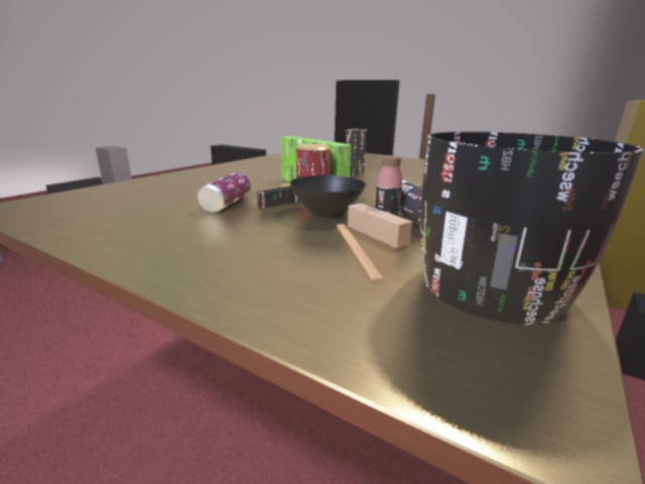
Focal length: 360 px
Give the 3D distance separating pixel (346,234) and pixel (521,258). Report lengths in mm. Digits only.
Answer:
293
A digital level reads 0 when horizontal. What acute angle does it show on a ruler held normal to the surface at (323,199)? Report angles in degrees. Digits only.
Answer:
30
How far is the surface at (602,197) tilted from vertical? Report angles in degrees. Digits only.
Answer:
1
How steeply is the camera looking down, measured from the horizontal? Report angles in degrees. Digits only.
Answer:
22
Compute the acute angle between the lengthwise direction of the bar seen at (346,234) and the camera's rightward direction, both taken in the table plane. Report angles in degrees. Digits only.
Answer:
80
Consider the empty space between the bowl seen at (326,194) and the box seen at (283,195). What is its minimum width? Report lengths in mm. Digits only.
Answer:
36
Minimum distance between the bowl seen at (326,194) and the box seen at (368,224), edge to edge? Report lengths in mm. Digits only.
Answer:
19
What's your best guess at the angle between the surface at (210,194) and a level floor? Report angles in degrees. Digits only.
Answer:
89
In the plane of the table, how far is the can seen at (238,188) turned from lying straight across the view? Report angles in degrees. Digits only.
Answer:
77
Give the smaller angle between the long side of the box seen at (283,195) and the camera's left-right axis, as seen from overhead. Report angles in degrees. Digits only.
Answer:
41
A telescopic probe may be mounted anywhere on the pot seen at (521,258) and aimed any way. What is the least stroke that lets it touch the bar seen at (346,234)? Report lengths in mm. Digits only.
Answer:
50
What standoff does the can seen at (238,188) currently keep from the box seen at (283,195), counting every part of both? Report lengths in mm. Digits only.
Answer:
41
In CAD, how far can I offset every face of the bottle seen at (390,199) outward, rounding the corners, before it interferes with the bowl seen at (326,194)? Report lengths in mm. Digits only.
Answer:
25
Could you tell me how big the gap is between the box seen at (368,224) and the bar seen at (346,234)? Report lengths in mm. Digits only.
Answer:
7
